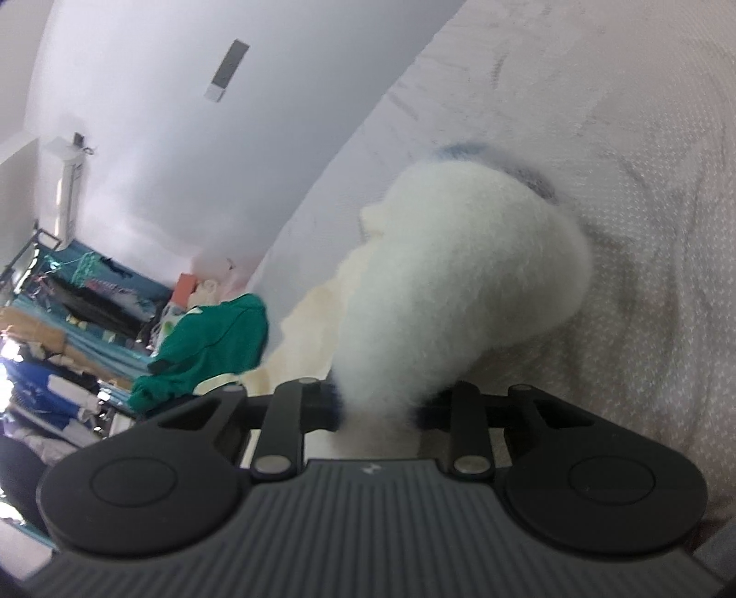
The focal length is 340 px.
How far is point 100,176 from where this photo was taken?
151.8cm

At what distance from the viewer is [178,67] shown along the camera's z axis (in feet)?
4.042

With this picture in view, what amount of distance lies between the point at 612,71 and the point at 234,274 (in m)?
2.164

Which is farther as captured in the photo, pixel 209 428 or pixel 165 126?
pixel 165 126

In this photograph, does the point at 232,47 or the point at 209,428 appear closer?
the point at 209,428

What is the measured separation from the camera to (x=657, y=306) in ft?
0.414

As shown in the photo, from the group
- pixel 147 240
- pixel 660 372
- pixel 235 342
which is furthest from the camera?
pixel 147 240

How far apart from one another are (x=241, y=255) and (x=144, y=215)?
715mm

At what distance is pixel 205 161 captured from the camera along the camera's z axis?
1.612 metres

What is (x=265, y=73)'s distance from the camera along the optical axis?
135.6cm

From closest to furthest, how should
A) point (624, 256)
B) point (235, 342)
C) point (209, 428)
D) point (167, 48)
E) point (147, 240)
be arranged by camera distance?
point (209, 428), point (624, 256), point (235, 342), point (167, 48), point (147, 240)

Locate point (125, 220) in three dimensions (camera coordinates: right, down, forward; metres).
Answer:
(-1.624, -0.446, 1.761)

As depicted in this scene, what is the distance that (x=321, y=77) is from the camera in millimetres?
1398

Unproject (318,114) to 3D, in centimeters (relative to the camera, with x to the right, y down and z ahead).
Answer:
(-28.2, -86.7, 152.9)

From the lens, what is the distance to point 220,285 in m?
2.005

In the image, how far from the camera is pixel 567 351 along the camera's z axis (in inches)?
6.53

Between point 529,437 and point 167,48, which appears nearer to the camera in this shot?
point 529,437

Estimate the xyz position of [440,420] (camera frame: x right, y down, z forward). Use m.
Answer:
(0.020, 0.039, 0.095)

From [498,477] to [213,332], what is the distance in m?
0.728

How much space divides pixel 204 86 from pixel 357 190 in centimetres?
142.9

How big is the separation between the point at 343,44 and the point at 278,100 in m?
0.424

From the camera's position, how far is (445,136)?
39.5 cm

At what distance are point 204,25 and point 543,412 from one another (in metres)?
1.873
